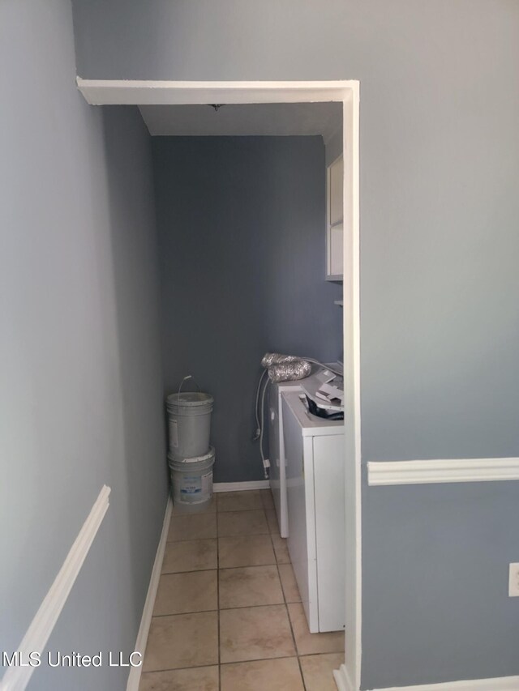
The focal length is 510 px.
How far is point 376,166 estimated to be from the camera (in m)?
1.47

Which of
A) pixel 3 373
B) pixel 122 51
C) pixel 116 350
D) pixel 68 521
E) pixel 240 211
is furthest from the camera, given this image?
pixel 240 211

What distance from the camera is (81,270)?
1341 mm

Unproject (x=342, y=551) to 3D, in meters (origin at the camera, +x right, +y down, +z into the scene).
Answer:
(0.33, 0.82, 2.02)

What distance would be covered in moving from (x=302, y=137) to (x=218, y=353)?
147 centimetres

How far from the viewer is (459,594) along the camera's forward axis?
1.67 metres

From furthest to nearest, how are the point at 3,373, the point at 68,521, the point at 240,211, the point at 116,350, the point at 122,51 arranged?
1. the point at 240,211
2. the point at 116,350
3. the point at 122,51
4. the point at 68,521
5. the point at 3,373

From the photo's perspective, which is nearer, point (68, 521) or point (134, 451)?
point (68, 521)

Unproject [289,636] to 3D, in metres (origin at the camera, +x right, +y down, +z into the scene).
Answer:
(0.12, 1.18, 2.05)

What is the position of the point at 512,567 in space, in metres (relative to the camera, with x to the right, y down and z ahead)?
(0.84, 0.73, 1.67)

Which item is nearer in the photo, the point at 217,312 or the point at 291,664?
the point at 291,664

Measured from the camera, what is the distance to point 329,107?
2.65m

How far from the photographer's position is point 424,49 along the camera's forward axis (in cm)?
145

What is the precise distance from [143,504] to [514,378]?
5.07ft

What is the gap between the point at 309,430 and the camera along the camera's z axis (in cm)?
196

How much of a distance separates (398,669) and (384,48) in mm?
1934

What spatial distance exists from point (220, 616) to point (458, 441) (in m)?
1.30

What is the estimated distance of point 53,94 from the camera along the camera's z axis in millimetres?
1166

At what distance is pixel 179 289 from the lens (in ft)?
10.6

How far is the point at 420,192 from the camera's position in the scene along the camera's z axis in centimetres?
150

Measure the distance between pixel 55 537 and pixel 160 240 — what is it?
237 centimetres

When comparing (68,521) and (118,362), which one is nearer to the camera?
(68,521)

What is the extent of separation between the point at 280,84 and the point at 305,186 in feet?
6.09
